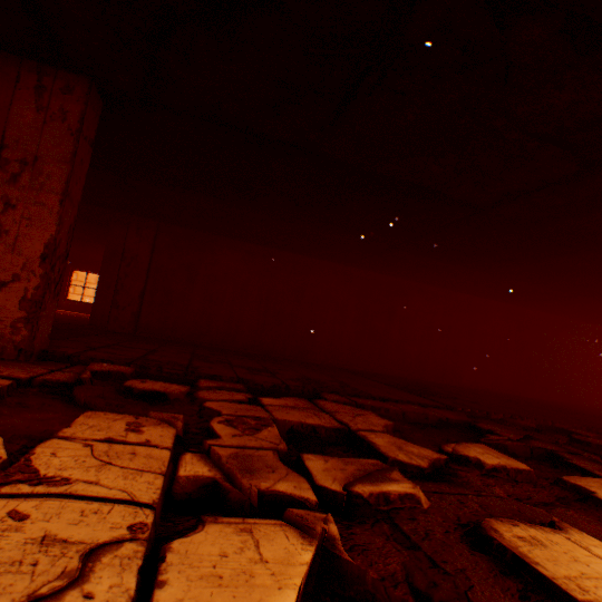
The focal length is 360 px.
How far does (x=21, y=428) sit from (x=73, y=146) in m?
2.77

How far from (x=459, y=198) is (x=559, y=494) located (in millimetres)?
3638

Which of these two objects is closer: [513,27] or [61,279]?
[513,27]

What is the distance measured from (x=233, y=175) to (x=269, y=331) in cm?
452

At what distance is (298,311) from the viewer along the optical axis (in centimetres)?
908

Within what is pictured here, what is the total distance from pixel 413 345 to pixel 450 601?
9.32 metres

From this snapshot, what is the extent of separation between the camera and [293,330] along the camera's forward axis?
9.02m

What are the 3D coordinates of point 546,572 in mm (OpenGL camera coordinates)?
(769, -849, -1083)

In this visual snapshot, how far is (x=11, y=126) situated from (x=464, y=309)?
10387mm

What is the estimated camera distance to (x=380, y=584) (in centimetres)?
104

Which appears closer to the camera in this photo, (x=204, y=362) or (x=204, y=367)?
(x=204, y=367)

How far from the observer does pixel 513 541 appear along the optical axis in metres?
1.25

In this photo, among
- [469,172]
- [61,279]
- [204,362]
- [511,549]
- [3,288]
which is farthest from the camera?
[204,362]

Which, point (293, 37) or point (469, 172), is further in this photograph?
point (469, 172)

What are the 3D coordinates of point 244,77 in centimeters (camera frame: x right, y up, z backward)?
(-49, 194, -317)

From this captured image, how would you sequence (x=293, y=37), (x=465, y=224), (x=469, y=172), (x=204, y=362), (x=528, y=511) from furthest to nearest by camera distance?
(x=465, y=224) > (x=204, y=362) > (x=469, y=172) > (x=293, y=37) > (x=528, y=511)

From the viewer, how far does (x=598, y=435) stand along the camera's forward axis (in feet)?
15.9

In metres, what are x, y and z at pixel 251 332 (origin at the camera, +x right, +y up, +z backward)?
(-1.22, -0.79, -8.74)

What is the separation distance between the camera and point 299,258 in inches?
361

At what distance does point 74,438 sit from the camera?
1588mm

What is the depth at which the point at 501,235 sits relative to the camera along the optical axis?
5563 mm

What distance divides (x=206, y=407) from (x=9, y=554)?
66.1 inches

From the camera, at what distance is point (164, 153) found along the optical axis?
4.81 metres
